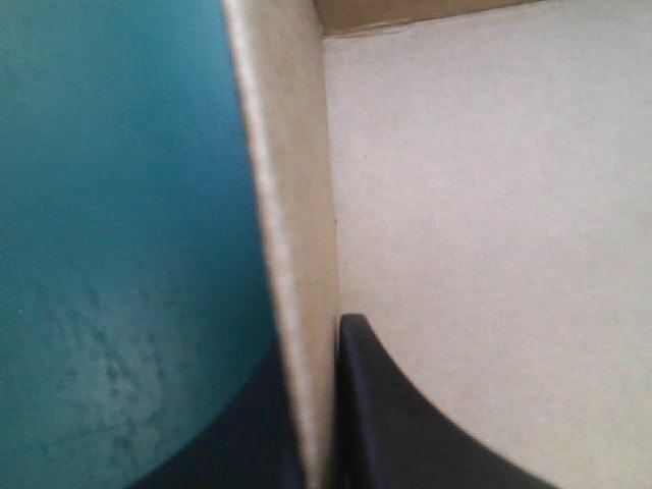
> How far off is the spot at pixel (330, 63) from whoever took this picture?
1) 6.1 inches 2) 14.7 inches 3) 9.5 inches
1
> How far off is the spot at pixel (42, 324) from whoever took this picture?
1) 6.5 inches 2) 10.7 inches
1
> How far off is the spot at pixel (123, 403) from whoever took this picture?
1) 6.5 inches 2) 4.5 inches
1
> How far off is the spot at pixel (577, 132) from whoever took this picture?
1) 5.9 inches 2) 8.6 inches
1
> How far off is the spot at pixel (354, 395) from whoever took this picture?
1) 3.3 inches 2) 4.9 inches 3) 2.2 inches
1
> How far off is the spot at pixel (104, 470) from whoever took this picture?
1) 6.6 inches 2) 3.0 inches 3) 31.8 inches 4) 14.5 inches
1
